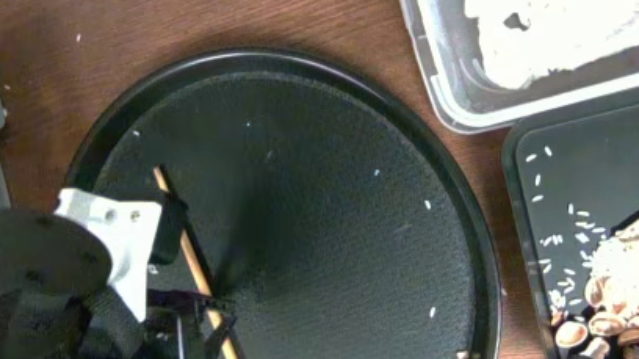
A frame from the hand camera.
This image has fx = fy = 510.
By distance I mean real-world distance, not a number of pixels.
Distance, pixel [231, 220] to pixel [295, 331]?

Approx. 0.098 m

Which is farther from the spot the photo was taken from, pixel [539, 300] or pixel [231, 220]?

Pixel [231, 220]

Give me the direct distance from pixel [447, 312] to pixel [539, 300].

Approx. 0.059 m

